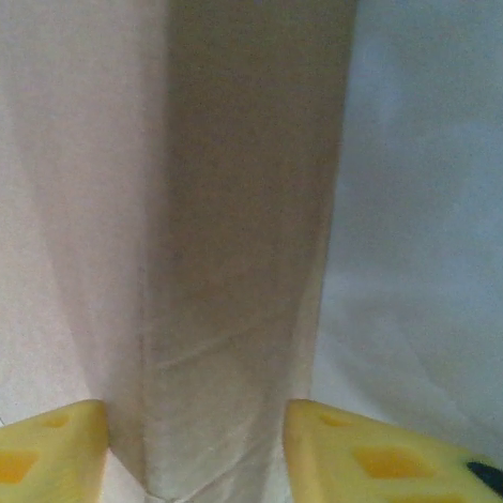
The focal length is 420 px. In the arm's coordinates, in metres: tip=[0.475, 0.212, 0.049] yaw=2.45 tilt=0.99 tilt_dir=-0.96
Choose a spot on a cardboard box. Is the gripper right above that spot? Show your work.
Cardboard box: pixel (131, 155)
Where the gripper would land: (196, 420)
Gap right in the picture ≈ 0.005 m (measured in the arm's xy plane; from this camera angle, the point appears left of the landing spot)
Gap up in the picture ≈ 0.057 m
Picture right, in the arm's axes = (cos(yaw), sin(yaw)) = (cos(2.45), sin(2.45)) = (-0.770, 0.638)
Picture up, in the arm's axes = (-sin(yaw), cos(yaw)) = (-0.638, -0.770)
Move = gap right · picture right + gap up · picture up = 0.005 · (-0.770, 0.638) + 0.057 · (-0.638, -0.770) = (-0.040, -0.041) m
New position = tip + move = (0.475, 0.212) + (-0.040, -0.041) = (0.435, 0.171) m
Length of the move = √((-0.040)² + (-0.041)²) = 0.057 m
Lined up (within 0.02 m)? 0.057 ≥ 0.02, so no
